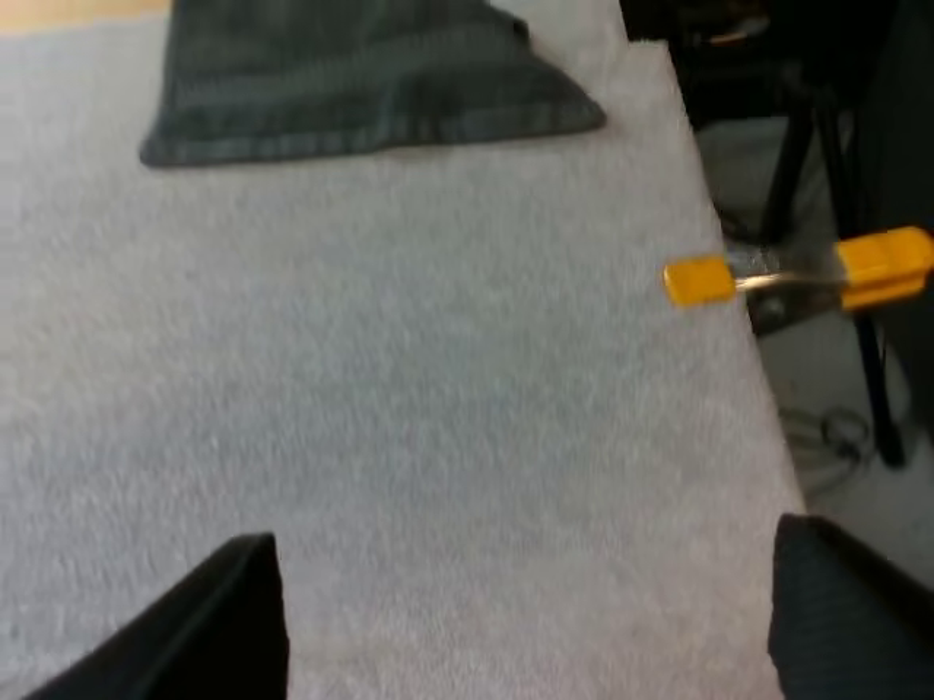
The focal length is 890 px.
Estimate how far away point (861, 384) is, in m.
1.178
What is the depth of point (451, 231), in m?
0.496
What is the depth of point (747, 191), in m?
1.289
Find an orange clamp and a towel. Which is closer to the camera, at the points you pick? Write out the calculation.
Orange clamp: at (804, 270), depth ≈ 47.8 cm
Towel: at (350, 80), depth ≈ 53.6 cm
Compare the depths: 47.8 < 53.6
Closer to the camera: orange clamp
